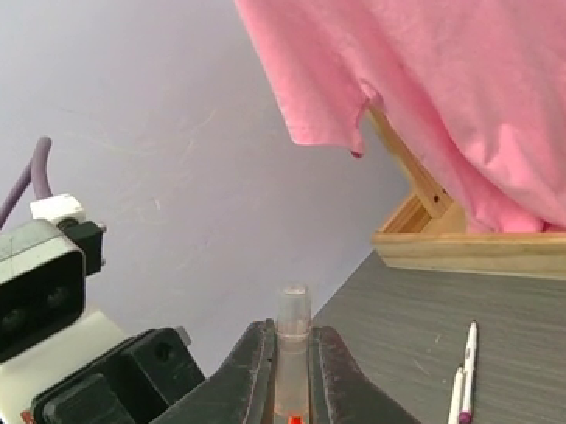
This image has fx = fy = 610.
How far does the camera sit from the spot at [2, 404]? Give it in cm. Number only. 21.7
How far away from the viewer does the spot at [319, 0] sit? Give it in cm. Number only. 57.6
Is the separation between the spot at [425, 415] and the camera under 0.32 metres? nope
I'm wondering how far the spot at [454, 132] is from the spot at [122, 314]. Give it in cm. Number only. 46.9
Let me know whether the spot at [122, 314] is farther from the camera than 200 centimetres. nope
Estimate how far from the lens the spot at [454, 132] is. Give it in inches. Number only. 24.5
